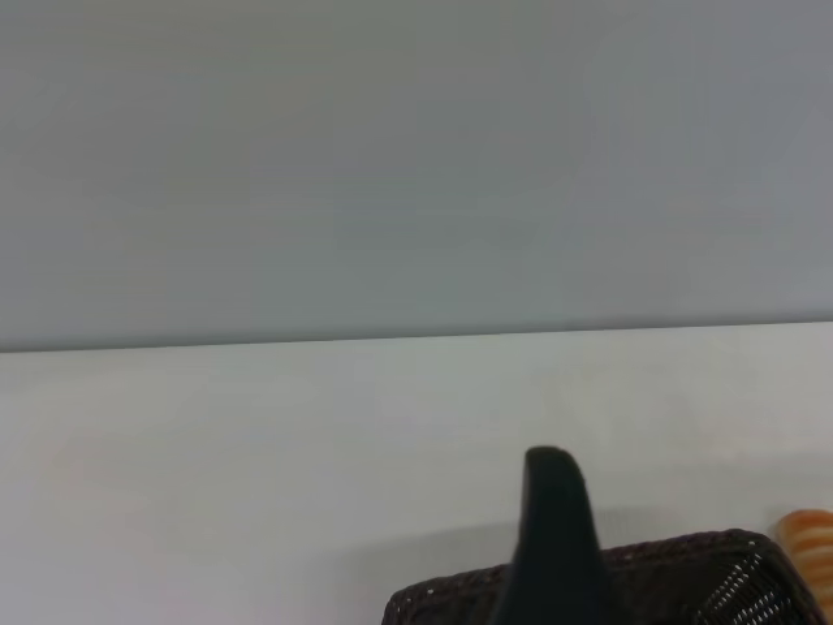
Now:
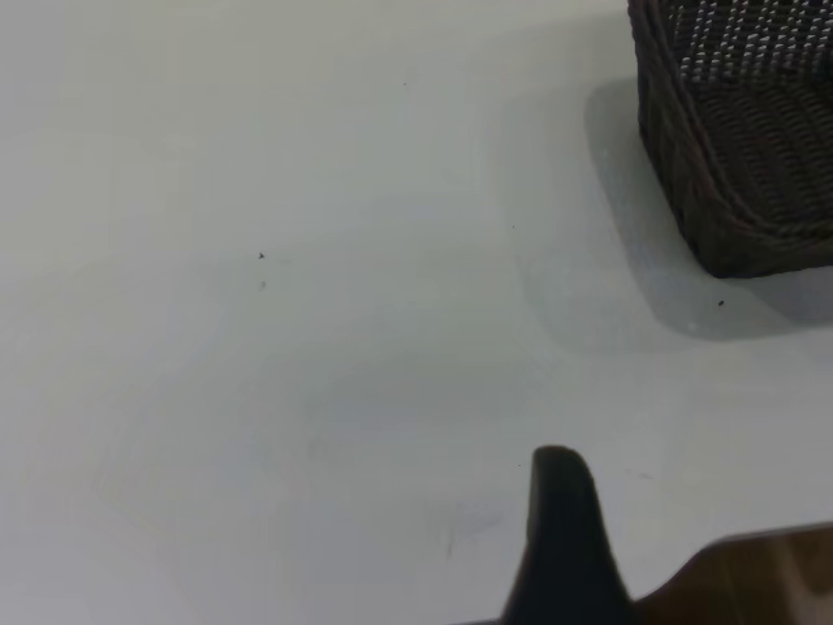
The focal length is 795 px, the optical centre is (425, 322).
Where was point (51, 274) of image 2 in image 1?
out of view
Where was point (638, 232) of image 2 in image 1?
out of view
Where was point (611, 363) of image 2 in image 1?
out of view
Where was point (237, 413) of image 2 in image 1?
out of view
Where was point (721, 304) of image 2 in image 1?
out of view
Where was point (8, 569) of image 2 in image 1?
out of view
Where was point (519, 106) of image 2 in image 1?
out of view
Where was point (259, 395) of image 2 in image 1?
out of view
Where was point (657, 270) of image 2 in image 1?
out of view
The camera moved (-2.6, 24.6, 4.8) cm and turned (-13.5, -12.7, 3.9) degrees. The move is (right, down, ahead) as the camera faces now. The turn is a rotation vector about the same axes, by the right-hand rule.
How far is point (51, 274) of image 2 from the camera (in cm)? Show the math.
Same point in image 1: out of view, so can't triangulate
Estimated depth ≈ 50.3 cm
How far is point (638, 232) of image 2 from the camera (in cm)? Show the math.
Same point in image 1: out of view, so can't triangulate
Estimated depth ≈ 50.4 cm
